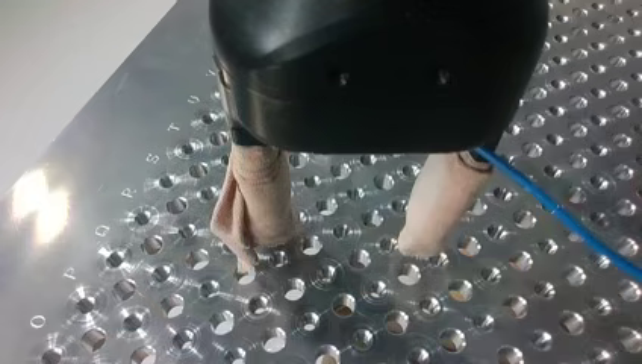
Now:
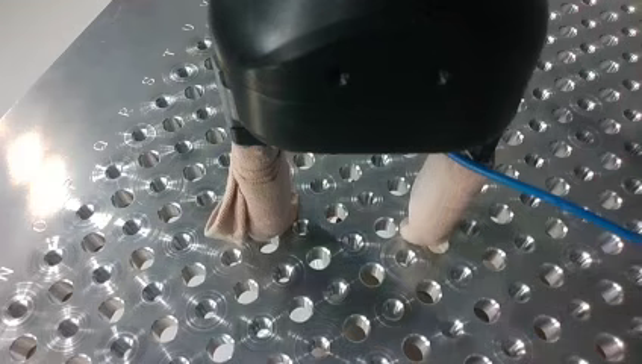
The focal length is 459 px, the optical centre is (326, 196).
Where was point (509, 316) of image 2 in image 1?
out of view
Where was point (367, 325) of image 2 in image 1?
out of view
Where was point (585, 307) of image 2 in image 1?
out of view
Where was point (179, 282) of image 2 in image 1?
out of view
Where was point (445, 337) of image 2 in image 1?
out of view
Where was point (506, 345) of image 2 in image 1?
out of view
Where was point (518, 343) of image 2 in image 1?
out of view
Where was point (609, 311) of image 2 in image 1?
out of view
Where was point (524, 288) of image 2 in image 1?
out of view
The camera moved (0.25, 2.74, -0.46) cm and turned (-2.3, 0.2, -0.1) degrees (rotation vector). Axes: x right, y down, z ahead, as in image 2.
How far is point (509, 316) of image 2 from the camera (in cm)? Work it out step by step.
In image 1: out of view, so can't triangulate
Estimated depth ≈ 15.7 cm
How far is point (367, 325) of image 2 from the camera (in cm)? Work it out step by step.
In image 1: out of view, so can't triangulate
Estimated depth ≈ 15.5 cm
